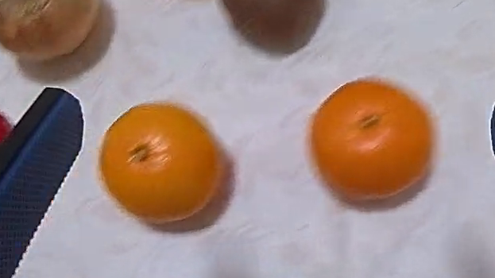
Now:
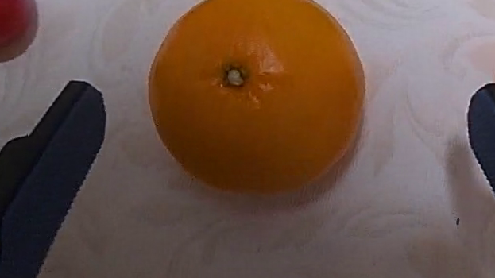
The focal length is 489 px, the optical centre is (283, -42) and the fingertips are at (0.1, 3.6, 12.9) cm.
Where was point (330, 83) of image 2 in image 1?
[195, 153]
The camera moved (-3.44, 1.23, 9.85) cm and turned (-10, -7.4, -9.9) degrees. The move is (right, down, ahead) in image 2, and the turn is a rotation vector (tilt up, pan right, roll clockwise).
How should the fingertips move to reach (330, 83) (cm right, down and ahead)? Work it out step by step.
Same point in image 1: (195, 153)
Lens distortion: too large to triangulate
Depth ≈ 11.6 cm
Right of the camera = (x − centre x) × depth ÷ focal length = (330 − 283) × 11.6 ÷ 489 = 1.1 cm
Down from the camera = (y − centre y) × depth ÷ focal length = (83 − (-42)) × 11.6 ÷ 489 = 3.0 cm
Offset = (right, down, depth) − fingertips = (1.1, 3.0, 11.6) − (0.1, 3.6, 12.9) = (1.0, -0.6, -1.3) cm
Is that point where the fingertips would close? yes
